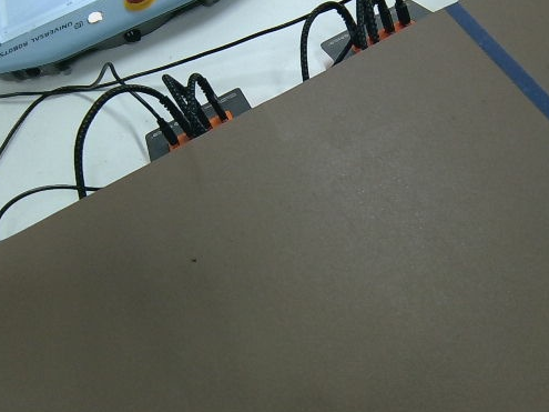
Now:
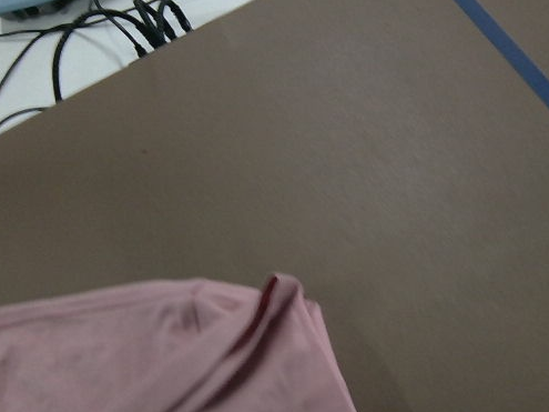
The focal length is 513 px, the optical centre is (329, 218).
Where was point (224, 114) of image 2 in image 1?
[283, 219]
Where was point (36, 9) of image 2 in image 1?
[37, 70]
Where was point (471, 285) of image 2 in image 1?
out of view
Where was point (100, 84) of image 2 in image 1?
[135, 179]
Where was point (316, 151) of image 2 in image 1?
[394, 265]
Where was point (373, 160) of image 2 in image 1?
[460, 278]
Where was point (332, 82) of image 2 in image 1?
[402, 184]
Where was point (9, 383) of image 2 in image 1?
out of view
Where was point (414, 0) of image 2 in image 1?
[482, 91]
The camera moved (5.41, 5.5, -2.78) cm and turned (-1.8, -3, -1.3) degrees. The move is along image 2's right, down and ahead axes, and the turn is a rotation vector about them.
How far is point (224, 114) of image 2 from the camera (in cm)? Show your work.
Same point in image 1: (283, 219)
Lens distortion: small
With the camera's turn undone = (283, 219) rotated by (1.8, 3, 1.3) degrees = (310, 202)
Parallax in y = 202 - 114 = 88 px
Pixels from centre = 202 - 218 = -16 px
Depth = (focal length * move down - pixels from centre * move ahead) / parallax = (513 * 5.5 - (-16) * (-2.78)) / 88 = (2821.5 - 44.48) / 88 = 2777.02 / 88 = 31.6 cm
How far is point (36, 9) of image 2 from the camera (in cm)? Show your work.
Same point in image 1: (37, 70)
Lens distortion: small
With the camera's turn undone = (37, 70) rotated by (1.8, 3, 1.3) degrees = (72, 51)
Parallax in y = 51 - 9 = 42 px
Pixels from centre = 51 - 218 = -167 px
Depth = (focal length * move down - pixels from centre * move ahead) / parallax = (513 * 5.5 - (-167) * (-2.78)) / 42 = (2821.5 - 464.26) / 42 = 2357.24 / 42 = 56.1 cm
